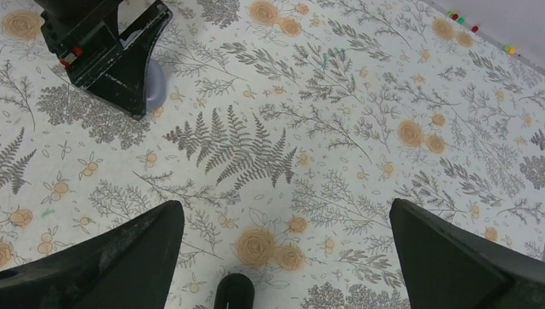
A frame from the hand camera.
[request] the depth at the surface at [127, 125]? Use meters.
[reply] The depth is 0.423 meters.
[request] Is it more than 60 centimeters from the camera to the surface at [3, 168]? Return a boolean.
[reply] false
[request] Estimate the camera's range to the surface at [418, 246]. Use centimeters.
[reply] About 11.7 centimeters from the camera.
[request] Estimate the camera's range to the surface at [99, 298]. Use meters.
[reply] I'd estimate 0.086 meters.
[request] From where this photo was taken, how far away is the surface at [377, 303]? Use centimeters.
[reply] Close to 42.1 centimeters.
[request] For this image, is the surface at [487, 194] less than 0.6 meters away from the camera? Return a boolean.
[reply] true
